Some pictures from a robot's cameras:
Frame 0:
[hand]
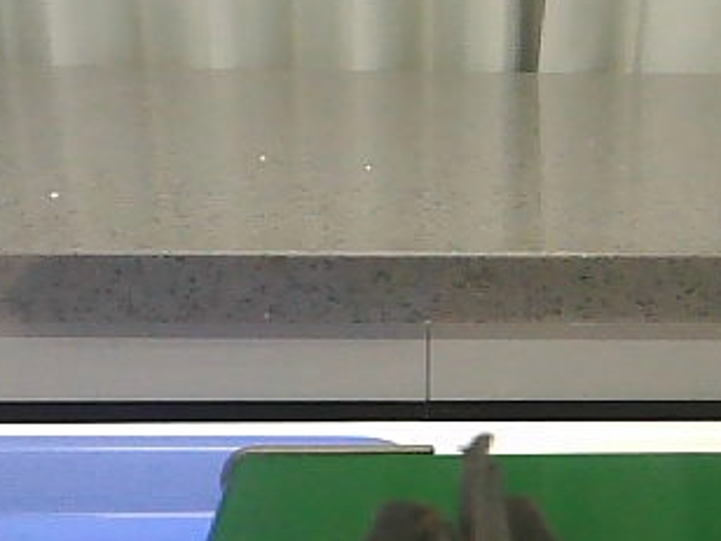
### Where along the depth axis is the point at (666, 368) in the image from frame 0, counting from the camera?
616 millimetres.

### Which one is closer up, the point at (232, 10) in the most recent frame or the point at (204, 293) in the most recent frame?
The point at (204, 293) in the most recent frame.

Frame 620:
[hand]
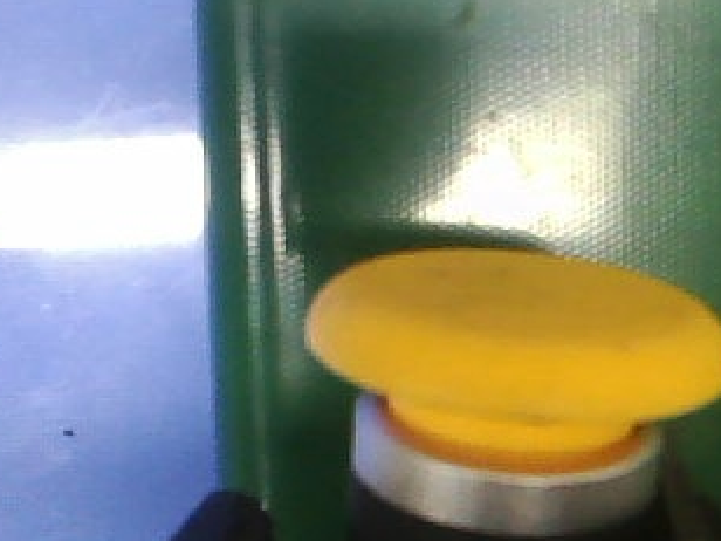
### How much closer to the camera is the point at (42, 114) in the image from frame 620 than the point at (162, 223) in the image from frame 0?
436 millimetres.

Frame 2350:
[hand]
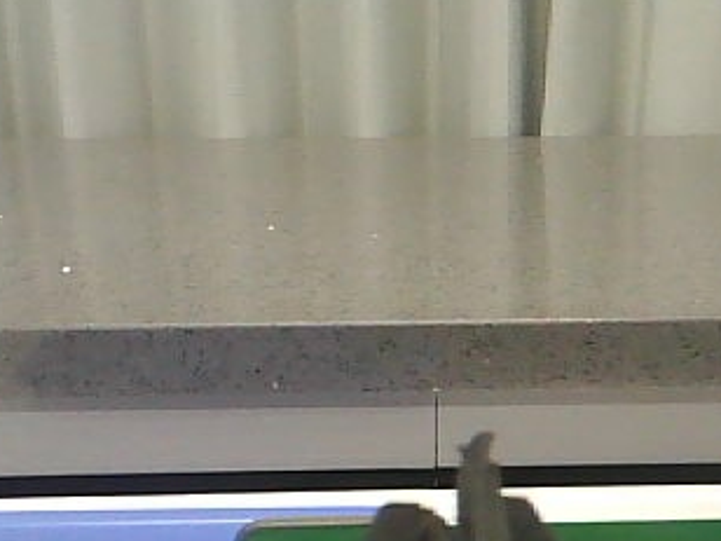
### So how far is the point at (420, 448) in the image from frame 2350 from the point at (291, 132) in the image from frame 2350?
643 millimetres.

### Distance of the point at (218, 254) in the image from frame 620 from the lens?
154 millimetres.

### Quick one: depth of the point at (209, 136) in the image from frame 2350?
1225 millimetres.

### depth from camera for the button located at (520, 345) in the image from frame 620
104 millimetres.

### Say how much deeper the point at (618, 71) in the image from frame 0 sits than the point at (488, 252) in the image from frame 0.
609 millimetres.

